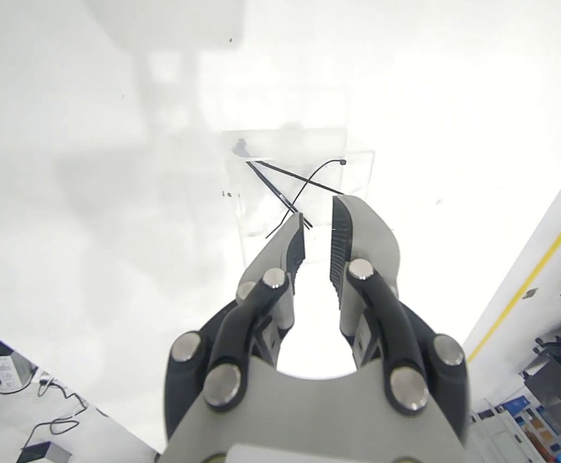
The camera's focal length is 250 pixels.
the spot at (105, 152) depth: 16.4 cm
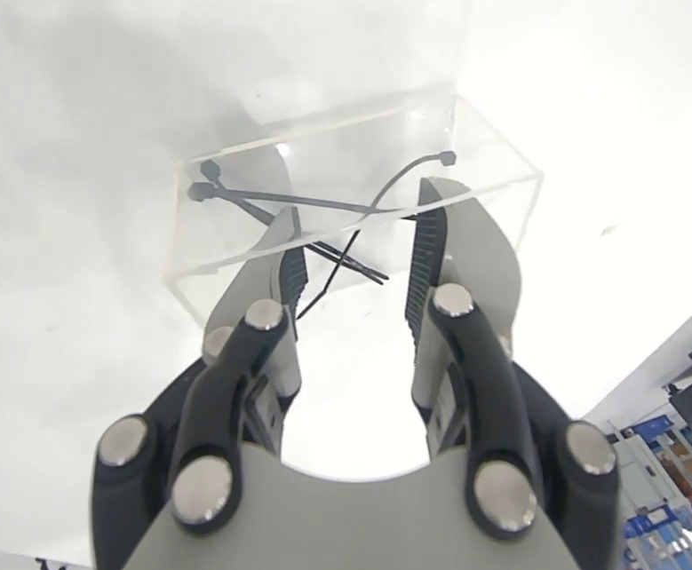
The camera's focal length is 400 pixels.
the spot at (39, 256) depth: 12.5 cm
